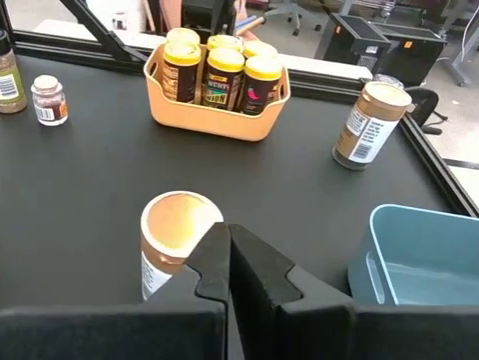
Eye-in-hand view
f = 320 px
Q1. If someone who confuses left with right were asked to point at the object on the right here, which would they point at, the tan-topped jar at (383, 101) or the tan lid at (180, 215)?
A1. the tan lid

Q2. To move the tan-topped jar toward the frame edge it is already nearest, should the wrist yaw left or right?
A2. left

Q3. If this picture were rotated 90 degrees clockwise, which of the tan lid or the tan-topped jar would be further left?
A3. the tan lid

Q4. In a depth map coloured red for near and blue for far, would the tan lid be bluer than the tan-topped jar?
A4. no

